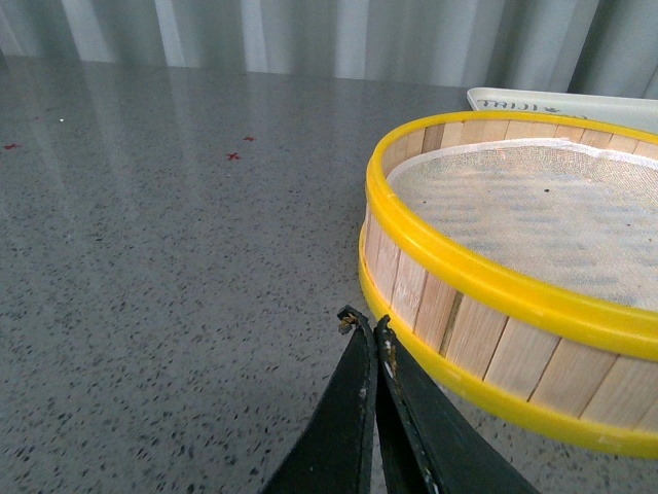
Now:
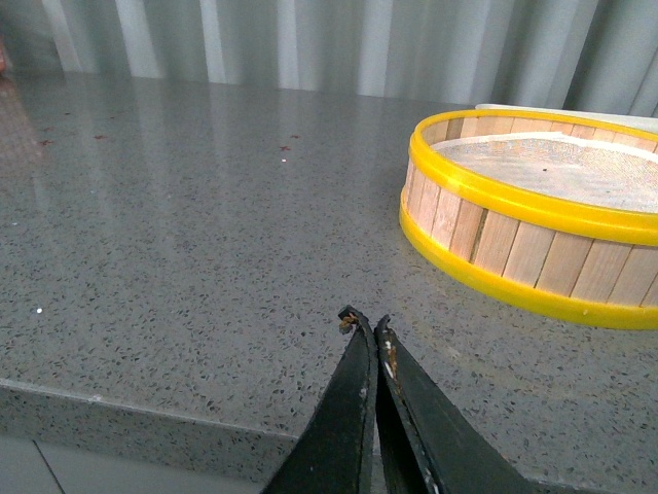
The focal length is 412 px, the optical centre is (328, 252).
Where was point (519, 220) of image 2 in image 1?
[507, 316]
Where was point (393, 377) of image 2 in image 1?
on the gripper
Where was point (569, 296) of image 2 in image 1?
[578, 418]
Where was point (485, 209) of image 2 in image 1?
[459, 292]
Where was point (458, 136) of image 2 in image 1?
[437, 146]
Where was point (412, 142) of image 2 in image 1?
[369, 174]
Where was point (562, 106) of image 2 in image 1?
[568, 87]
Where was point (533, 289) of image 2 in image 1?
[526, 403]
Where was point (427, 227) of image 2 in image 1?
[386, 294]
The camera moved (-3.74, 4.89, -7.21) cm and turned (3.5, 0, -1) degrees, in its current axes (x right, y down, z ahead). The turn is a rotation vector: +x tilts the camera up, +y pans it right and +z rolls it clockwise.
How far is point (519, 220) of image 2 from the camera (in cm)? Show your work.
In image 1: (507, 316)
Lens distortion: small
Without the rotation = (507, 316) rotated by (-3.5, 0, 1) degrees = (508, 345)
Disparity in y = 345 − 220 = 125 px
Pixels from centre = 345 − 252 = 93 px
Depth = (focal length × move down − pixels from centre × move ahead) / disparity = (412 × 4.89 − 93 × (-7.21)) / 125 = (2014.68 − (-670.53)) / 125 = 2685.21 / 125 = 21.5 cm
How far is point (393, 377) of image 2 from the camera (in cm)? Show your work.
In image 1: it moves with the camera, so can't triangulate
Depth by eye ≈ 7.9 cm
